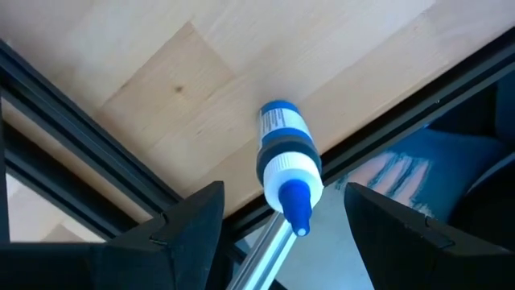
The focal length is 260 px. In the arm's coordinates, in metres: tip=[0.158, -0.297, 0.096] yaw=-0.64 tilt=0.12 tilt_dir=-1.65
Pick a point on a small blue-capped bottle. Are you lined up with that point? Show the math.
Small blue-capped bottle: pixel (288, 168)
Going straight down, the gripper lands at: (281, 185)
Offset right in the picture: about 0.004 m
Offset up in the picture: about 0.005 m
Picture right, in the arm's axes = (cos(yaw), sin(yaw)) = (cos(-0.64), sin(-0.64)) = (0.802, -0.597)
Picture up, in the arm's axes = (-sin(yaw), cos(yaw)) = (0.597, 0.802)
Move = offset right * picture right + offset up * picture up = 0.004 * (0.802, -0.597) + 0.005 * (0.597, 0.802) = (0.006, 0.002) m
New position = tip + move = (0.158, -0.297) + (0.006, 0.002) = (0.164, -0.295) m
Length of the move = sqrt(0.006^2 + 0.002^2) = 0.006 m
Lined up (within 0.02 m)? 0.006 < 0.02, so yes
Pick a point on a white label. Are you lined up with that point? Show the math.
White label: pixel (278, 119)
Going straight down, the gripper lands at: (281, 185)
Offset right in the picture: about 0.004 m
Offset up in the picture: about 0.011 m
Picture right, in the arm's axes = (cos(yaw), sin(yaw)) = (cos(-0.64), sin(-0.64)) = (0.802, -0.597)
Picture up, in the arm's axes = (-sin(yaw), cos(yaw)) = (0.597, 0.802)
Move = offset right * picture right + offset up * picture up = 0.004 * (0.802, -0.597) + 0.011 * (0.597, 0.802) = (0.010, 0.006) m
New position = tip + move = (0.158, -0.297) + (0.010, 0.006) = (0.168, -0.291) m
Length of the move = sqrt(0.010^2 + 0.006^2) = 0.012 m
Lined up (within 0.02 m)? 0.012 < 0.02, so yes
